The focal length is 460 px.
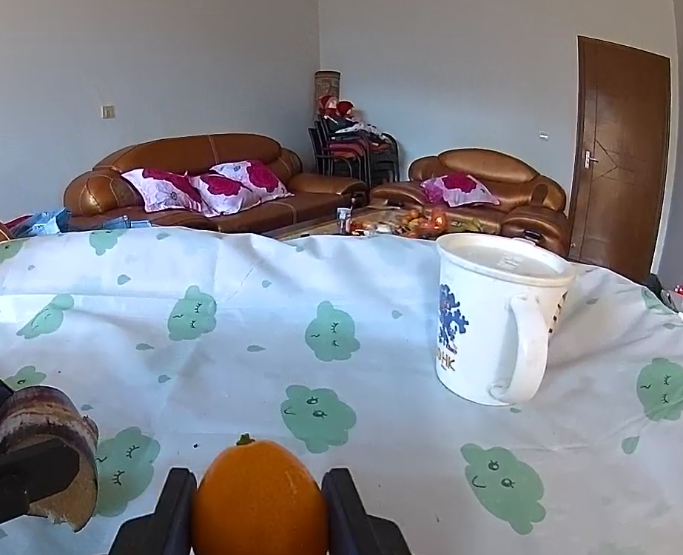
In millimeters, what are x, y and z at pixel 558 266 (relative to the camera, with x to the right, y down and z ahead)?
(152, -13, 293)

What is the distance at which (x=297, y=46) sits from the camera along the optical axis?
13.552 feet

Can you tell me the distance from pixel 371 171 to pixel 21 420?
13.211ft

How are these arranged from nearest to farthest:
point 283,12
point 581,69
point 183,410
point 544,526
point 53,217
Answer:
point 544,526 → point 183,410 → point 53,217 → point 581,69 → point 283,12

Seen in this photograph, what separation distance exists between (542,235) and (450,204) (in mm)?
706

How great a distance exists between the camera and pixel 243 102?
12.003ft

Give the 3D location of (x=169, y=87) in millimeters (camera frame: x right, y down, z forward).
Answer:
(-1172, -1450, 2981)

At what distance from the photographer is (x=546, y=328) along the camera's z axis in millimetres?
239

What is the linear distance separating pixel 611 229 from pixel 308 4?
3.58 meters

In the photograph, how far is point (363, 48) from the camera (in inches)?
165.69

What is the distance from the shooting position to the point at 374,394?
28.8 centimetres

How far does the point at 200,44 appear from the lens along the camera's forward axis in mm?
3129

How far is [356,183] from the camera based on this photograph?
361.1 centimetres

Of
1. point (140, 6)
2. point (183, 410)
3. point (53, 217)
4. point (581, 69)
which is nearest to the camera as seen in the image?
point (183, 410)

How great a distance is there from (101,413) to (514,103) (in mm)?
4221

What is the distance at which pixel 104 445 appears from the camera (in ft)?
0.70

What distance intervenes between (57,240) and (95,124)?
2629mm

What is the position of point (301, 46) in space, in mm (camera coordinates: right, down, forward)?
(-292, -2355, 4173)

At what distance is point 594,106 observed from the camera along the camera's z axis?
11.080 ft

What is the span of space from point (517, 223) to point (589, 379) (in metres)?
2.98

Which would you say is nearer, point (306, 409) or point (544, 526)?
point (544, 526)

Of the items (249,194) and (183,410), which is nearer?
(183,410)

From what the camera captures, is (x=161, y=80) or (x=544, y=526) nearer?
(x=544, y=526)
